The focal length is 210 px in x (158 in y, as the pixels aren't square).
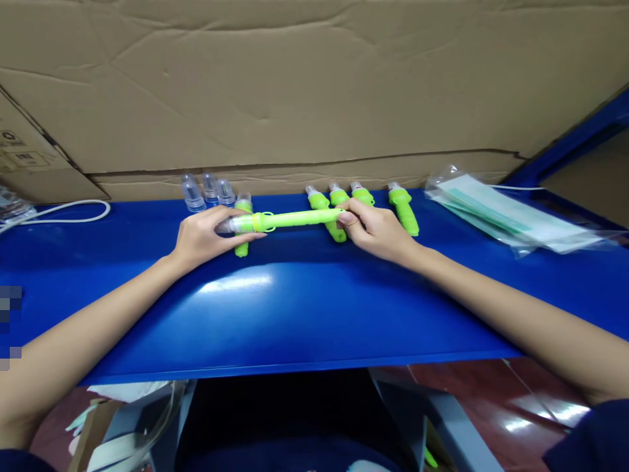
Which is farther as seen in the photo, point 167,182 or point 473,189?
point 473,189

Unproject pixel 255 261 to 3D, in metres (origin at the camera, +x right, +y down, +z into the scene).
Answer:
(-0.089, 0.051, 0.307)

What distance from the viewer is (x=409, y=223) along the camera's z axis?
41.1 centimetres

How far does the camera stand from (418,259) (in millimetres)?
274

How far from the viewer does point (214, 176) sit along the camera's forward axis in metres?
0.374

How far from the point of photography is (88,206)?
0.320m

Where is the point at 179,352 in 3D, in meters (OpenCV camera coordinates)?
(-0.146, 0.171, 0.199)

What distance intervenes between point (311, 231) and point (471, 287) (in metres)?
0.212

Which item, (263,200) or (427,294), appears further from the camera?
(263,200)

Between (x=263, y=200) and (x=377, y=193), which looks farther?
(x=377, y=193)

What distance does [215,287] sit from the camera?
0.866 ft

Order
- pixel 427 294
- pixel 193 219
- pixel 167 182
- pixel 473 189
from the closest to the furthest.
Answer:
pixel 193 219 → pixel 427 294 → pixel 167 182 → pixel 473 189

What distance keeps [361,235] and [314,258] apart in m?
0.091

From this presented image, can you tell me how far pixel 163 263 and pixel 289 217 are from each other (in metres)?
0.182

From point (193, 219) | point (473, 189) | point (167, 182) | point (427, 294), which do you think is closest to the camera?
point (193, 219)

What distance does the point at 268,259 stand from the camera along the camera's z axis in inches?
12.36

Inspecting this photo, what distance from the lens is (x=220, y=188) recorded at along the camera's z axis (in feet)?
1.173

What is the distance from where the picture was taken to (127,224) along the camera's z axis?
360mm

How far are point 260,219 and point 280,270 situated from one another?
105 millimetres

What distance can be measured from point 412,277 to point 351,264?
0.264ft

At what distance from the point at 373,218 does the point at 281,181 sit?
0.812ft

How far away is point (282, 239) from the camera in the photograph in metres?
0.350

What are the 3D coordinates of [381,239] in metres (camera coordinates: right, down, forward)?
(0.075, 0.006, 0.272)
